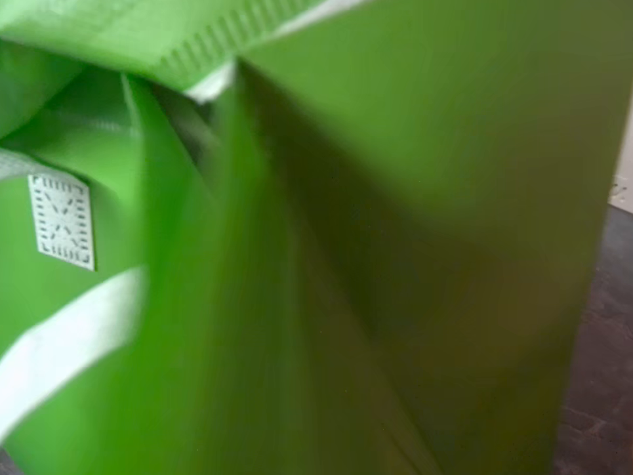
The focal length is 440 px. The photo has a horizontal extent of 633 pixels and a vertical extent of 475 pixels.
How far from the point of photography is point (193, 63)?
0.228 ft

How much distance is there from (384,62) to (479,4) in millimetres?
14

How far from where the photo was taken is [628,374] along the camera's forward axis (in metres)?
0.227

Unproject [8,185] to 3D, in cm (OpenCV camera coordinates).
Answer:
(-8.2, -1.2, 13.6)

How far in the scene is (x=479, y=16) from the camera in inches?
2.24

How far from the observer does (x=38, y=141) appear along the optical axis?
0.126m

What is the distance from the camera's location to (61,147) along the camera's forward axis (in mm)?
124

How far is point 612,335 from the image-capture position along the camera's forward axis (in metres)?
0.244

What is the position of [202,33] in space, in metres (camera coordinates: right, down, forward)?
(-0.015, -0.026, 0.068)

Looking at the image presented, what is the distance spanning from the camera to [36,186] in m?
0.131

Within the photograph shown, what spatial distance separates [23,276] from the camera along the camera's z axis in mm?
151

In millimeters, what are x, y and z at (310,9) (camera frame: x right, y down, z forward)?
(0, -27, 61)

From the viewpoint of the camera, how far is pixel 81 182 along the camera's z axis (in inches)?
4.86
